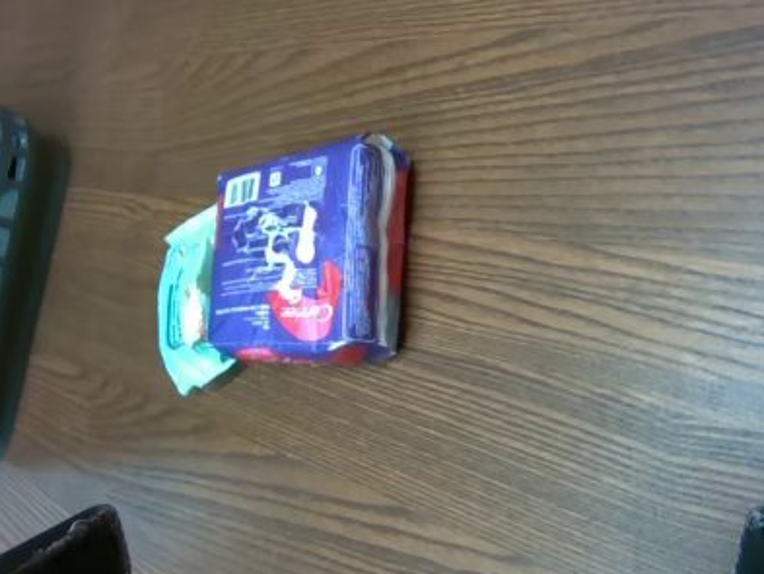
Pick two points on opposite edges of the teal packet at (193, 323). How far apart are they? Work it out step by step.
Actual span ≈ 11.7 cm
Opposite edges: (182, 226), (201, 387)
Apparent span = √((201 - 182)² + (387 - 226)²) = 162 px
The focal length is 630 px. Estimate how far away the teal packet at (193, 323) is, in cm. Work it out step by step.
Distance from the camera = focal length × actual span / apparent span = 630 × 11.7 / 162 = 45.5 cm
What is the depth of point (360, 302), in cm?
33.8
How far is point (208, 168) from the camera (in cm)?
50.7
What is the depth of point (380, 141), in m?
0.364
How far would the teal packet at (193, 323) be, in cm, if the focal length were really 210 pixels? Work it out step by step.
Distance from the camera = focal length × actual span / apparent span = 210 × 11.7 / 162 = 15.2 cm
